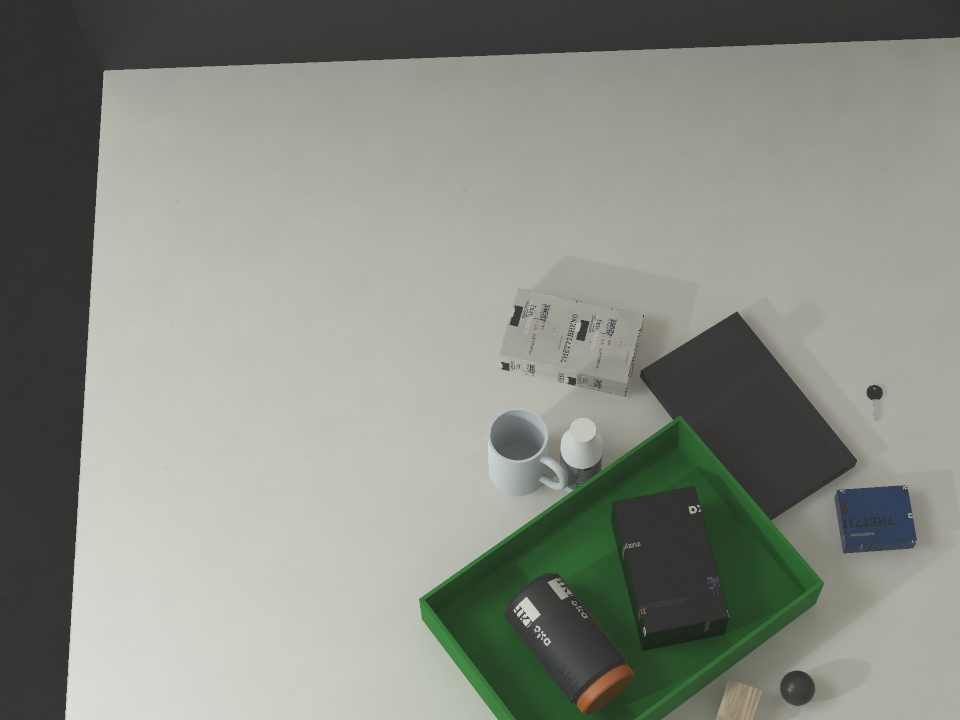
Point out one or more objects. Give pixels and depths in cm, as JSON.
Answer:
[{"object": "key", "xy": [875, 398], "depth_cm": 240.6}, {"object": "mug", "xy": [521, 453], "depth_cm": 238.3}]

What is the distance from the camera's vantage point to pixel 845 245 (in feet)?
8.211

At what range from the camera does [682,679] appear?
7.411 feet

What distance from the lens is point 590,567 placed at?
7.610 feet

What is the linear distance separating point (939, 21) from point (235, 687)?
125.9 centimetres

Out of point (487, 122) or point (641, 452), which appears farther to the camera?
point (487, 122)

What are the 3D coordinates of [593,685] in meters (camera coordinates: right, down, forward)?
(0.126, 0.361, 2.183)

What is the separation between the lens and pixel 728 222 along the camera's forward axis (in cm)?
252.0

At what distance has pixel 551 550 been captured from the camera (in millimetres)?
2330

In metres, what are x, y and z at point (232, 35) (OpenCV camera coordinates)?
(-0.324, -0.425, 2.577)

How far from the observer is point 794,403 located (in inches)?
93.98

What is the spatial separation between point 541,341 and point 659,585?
1.151ft

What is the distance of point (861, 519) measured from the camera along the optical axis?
91.10 inches

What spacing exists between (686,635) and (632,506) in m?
0.160

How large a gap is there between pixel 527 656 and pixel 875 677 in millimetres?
400

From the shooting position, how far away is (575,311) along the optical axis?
7.952 feet

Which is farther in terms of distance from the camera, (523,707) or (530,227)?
(530,227)
